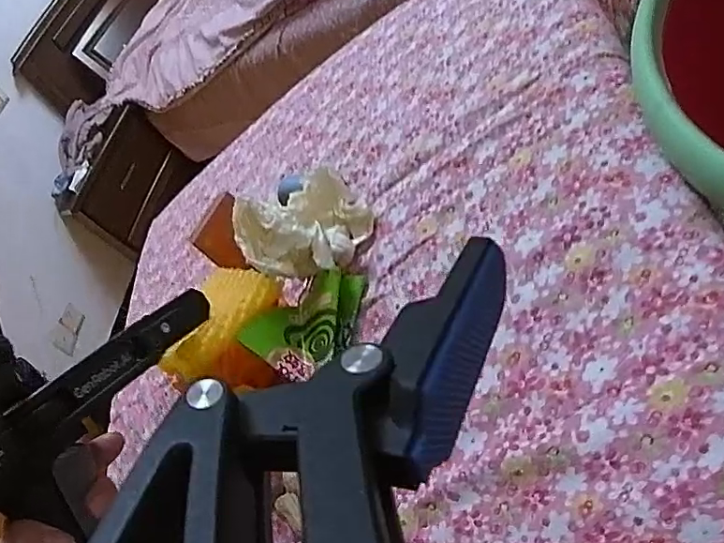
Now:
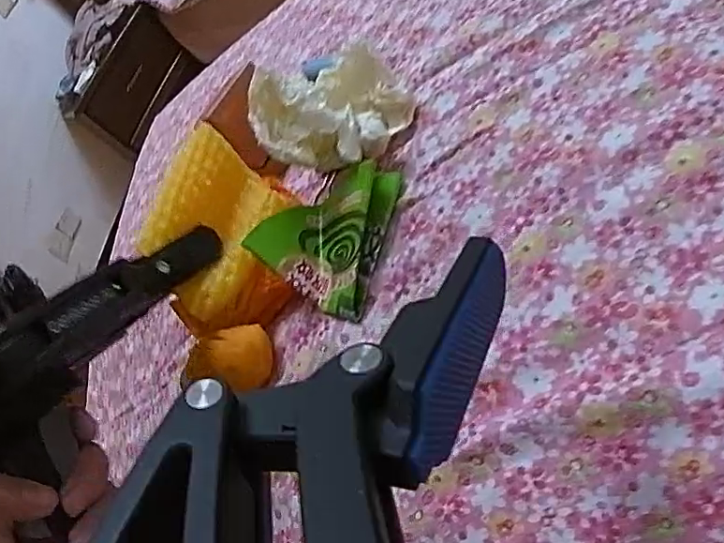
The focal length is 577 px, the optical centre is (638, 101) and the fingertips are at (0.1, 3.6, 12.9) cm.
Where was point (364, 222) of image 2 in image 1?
[336, 318]
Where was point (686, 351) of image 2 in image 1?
[581, 414]
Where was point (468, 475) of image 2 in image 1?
[425, 518]
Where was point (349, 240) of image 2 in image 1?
[325, 333]
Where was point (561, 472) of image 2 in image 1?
[493, 513]
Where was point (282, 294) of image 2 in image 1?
[274, 380]
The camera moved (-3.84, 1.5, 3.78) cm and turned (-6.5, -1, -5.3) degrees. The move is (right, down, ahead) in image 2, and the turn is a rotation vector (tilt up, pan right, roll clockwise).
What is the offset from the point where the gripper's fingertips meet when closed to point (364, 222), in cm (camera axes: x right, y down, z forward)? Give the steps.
Match in image 1: (336, 318)
Lens distortion: too large to triangulate
Depth by eye: about 21.0 cm
Right of the camera: about -11.0 cm
Down from the camera: about 4.9 cm
Offset = (right, down, depth) - fingertips = (-11.0, 4.9, 21.0) - (0.1, 3.6, 12.9) = (-11.1, 1.3, 8.1) cm
Would closing now pinch that exact spot? no
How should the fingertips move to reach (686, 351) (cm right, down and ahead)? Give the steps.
Match in image 1: (581, 414)
Lens distortion: too large to triangulate
Depth by eye: about 14.9 cm
Right of the camera: about 1.3 cm
Down from the camera: about 6.9 cm
Offset = (right, down, depth) - fingertips = (1.3, 6.9, 14.9) - (0.1, 3.6, 12.9) = (1.2, 3.3, 2.0) cm
Would closing now pinch that exact spot? no
